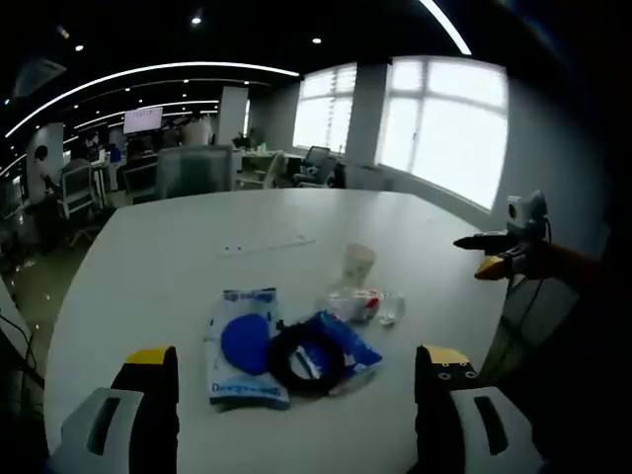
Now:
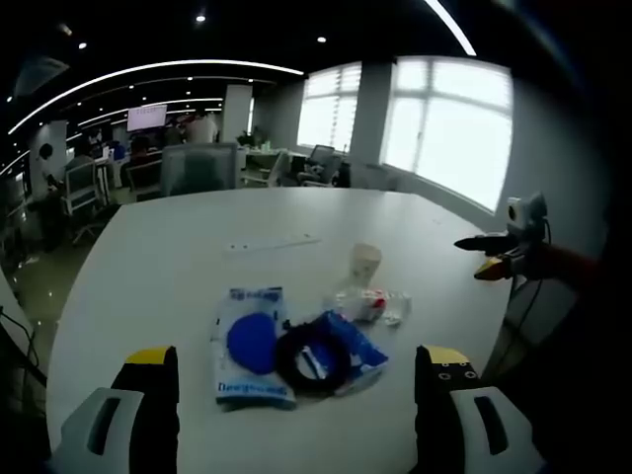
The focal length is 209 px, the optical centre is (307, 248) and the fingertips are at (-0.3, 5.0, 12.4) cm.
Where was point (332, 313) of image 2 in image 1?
[325, 313]
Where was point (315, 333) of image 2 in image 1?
[308, 333]
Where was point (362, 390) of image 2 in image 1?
[357, 390]
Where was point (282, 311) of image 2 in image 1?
[276, 312]
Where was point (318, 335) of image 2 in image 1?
[311, 335]
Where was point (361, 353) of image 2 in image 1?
[355, 352]
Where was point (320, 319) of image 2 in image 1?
[313, 319]
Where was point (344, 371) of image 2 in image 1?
[338, 371]
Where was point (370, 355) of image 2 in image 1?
[364, 354]
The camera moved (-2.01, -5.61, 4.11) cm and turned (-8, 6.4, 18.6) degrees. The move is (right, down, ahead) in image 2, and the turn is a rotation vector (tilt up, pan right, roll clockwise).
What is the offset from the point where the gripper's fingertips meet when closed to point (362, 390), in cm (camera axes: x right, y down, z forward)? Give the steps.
Match in image 1: (357, 390)
Lens distortion: too large to triangulate
Estimated depth ≈ 24.2 cm
Right of the camera ≈ 8.0 cm
Down from the camera ≈ 20.3 cm
From the fingertips = (right, down, depth) − fingertips = (8.0, 20.3, 24.2) − (-0.3, 5.0, 12.4) = (8.3, 15.3, 11.8) cm
Between the fingers? no
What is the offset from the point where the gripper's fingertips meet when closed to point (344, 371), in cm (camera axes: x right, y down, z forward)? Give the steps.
Match in image 1: (338, 371)
Lens distortion: too large to triangulate
Estimated depth ≈ 26.2 cm
Right of the camera ≈ 5.4 cm
Down from the camera ≈ 17.8 cm
From the fingertips = (right, down, depth) − fingertips = (5.4, 17.8, 26.2) − (-0.3, 5.0, 12.4) = (5.7, 12.8, 13.8) cm
Between the fingers? no
